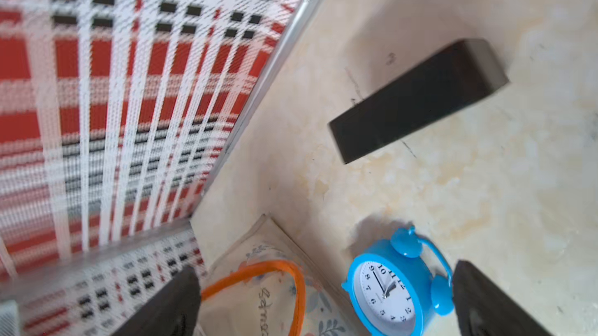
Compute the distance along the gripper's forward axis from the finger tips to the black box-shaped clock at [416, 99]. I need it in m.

0.13 metres

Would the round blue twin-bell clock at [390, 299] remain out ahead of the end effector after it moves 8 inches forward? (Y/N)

N

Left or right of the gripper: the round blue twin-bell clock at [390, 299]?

Right

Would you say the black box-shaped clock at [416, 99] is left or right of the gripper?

Right

